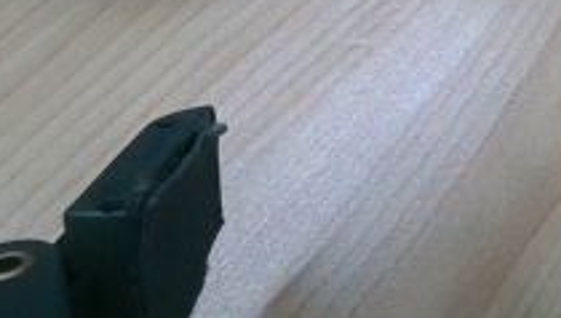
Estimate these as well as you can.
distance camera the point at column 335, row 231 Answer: 12.9 cm from the camera.
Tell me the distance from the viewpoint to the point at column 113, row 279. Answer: Looks like 7.3 cm.
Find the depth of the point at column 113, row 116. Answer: About 15.4 cm.
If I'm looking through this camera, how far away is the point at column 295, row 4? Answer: It's about 16.2 cm away.
